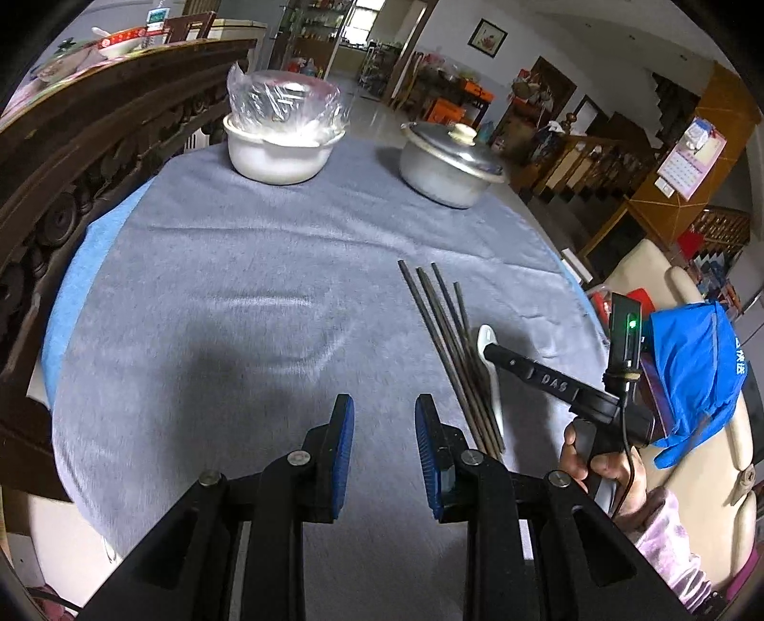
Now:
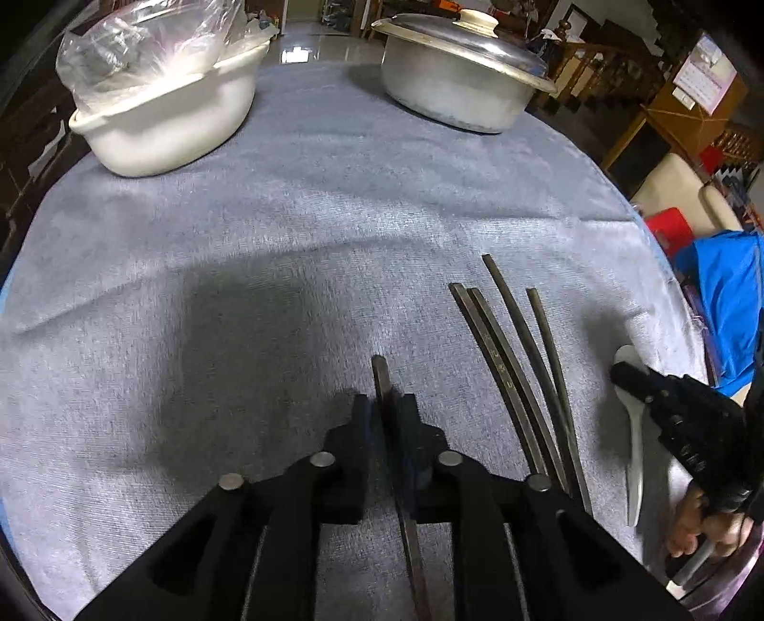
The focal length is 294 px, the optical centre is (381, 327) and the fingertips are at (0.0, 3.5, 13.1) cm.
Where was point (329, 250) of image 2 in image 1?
[359, 244]
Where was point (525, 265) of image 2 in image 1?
[455, 273]
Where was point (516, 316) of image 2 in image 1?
[444, 291]
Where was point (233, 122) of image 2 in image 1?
[317, 170]
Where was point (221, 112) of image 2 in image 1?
[315, 164]
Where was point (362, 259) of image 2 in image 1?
[373, 250]
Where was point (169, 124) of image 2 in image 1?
[290, 161]
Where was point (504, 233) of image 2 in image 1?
[446, 257]
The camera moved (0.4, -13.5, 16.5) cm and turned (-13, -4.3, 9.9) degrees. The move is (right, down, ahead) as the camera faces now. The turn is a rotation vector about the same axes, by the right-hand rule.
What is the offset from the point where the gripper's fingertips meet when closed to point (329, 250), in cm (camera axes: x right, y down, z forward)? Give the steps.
Same point in image 1: (359, 244)
Lens distortion: small
Without the rotation = (359, 244) rotated by (13, 4.3, -9.9) degrees = (359, 170)
Disparity in y = 170 - 250 = -80 px
Pixels from centre = 170 - 327 = -157 px
Depth = (focal length * move down - pixels from centre * move ahead) / disparity = (294 * (-13.5) - (-157) * 16.5) / (-80) = (-3969 - (-2590.5)) / (-80) = -1378.5 / (-80) = 17.2 cm
Right of the camera: about -3.2 cm
Down from the camera: about -4.7 cm
Offset = (right, down, depth) - fingertips = (-3.2, -4.7, 17.2) - (0.0, 3.5, 13.1) = (-3.2, -8.2, 4.1) cm
Between the fingers? no
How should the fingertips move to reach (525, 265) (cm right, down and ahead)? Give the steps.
Same point in image 1: (455, 273)
Lens distortion: significant, but it mostly cancels in the depth
Without the rotation = (455, 273) rotated by (13, 4.3, -9.9) degrees = (468, 182)
Disparity in y = 182 - 265 = -83 px
Pixels from centre = 182 - 327 = -145 px
Depth = (focal length * move down - pixels from centre * move ahead) / disparity = (294 * (-13.5) - (-145) * 16.5) / (-83) = (-3969 - (-2392.5)) / (-83) = -1576.5 / (-83) = 19.0 cm
Right of the camera: about 10.3 cm
Down from the camera: about -4.5 cm
Offset = (right, down, depth) - fingertips = (10.3, -4.5, 19.0) - (0.0, 3.5, 13.1) = (10.3, -8.0, 5.9) cm
Between the fingers? no
